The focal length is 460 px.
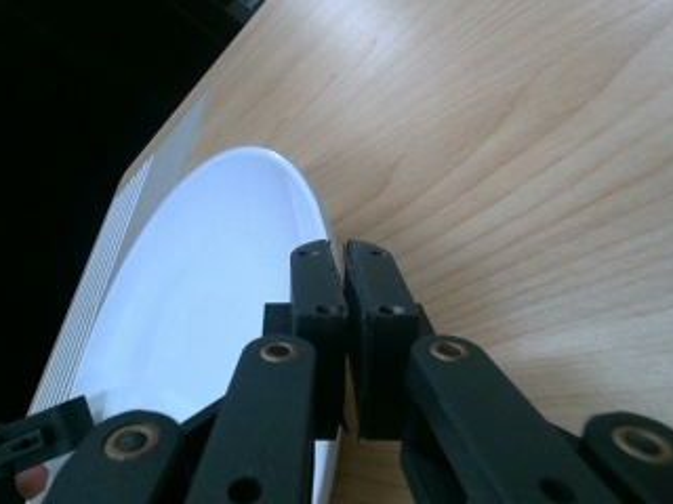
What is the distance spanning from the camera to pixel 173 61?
1526 mm

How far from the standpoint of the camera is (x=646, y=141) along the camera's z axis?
0.383 feet

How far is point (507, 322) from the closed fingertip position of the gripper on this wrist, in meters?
0.048

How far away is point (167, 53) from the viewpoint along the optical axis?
151.1 cm

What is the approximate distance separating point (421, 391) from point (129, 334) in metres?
0.208

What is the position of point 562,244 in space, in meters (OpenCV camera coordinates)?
(0.058, -0.002, 0.122)

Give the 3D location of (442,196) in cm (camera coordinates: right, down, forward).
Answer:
(3.6, -1.9, 16.1)

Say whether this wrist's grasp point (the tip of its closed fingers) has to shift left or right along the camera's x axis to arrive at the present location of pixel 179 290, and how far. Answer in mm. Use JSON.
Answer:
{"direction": "left", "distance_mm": 79}

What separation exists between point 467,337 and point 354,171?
104 mm

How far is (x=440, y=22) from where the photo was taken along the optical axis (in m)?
0.206

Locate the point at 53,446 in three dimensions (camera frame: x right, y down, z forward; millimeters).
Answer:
(-134, 92, 205)

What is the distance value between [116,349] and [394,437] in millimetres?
198

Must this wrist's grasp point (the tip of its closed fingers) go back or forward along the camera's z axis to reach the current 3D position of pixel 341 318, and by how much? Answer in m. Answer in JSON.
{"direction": "back", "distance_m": 0.037}

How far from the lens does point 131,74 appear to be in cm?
143.1

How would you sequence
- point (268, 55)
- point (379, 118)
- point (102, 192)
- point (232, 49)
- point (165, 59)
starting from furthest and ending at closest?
point (165, 59) → point (102, 192) → point (232, 49) → point (268, 55) → point (379, 118)

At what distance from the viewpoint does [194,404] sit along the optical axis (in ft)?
0.647

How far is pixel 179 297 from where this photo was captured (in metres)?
0.224

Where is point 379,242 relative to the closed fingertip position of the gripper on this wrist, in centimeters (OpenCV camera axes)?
(1.6, -1.0, 6.3)

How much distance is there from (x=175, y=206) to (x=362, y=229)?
0.097m

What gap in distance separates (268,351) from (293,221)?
109 millimetres

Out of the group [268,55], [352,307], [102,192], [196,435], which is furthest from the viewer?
[102,192]

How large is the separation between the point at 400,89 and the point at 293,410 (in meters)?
0.181

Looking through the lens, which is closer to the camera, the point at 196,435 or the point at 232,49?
the point at 196,435

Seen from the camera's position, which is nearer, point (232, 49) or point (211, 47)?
point (232, 49)

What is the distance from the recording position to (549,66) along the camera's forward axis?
0.149m

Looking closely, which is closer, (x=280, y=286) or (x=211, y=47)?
(x=280, y=286)

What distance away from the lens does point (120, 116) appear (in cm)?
140.7
